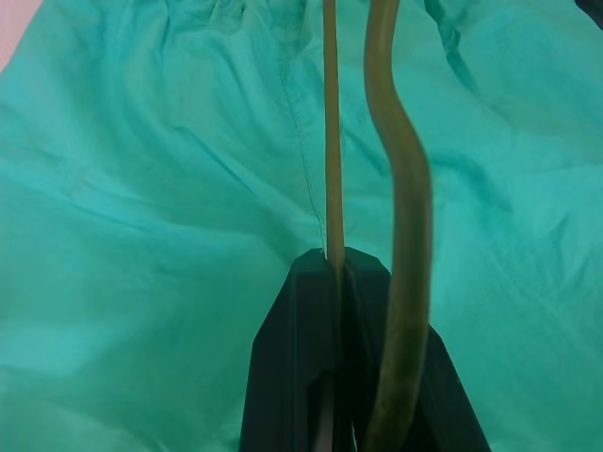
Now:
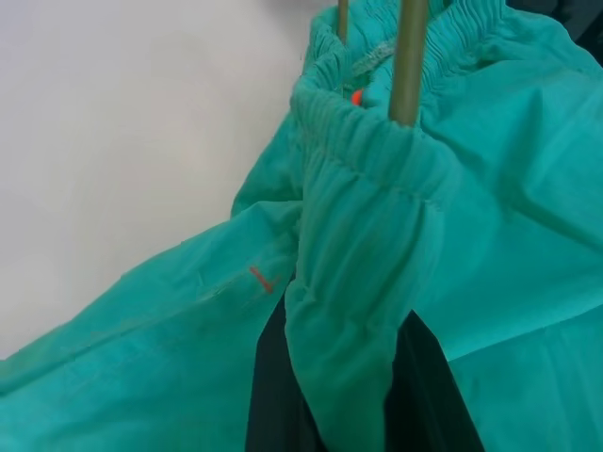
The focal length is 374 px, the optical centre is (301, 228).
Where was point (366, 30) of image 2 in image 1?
out of view
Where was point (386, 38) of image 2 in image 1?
out of view
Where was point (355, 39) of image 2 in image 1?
out of view
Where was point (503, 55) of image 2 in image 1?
out of view
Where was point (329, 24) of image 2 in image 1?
out of view
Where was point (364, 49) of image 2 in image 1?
out of view
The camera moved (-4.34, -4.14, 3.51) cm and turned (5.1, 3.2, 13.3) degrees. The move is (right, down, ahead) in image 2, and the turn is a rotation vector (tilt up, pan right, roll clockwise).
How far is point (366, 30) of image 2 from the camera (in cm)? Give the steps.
Match in image 1: out of view, so can't triangulate
Estimated depth ≈ 12.2 cm
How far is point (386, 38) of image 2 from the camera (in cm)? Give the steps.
Match in image 1: out of view, so can't triangulate
Estimated depth ≈ 12.1 cm
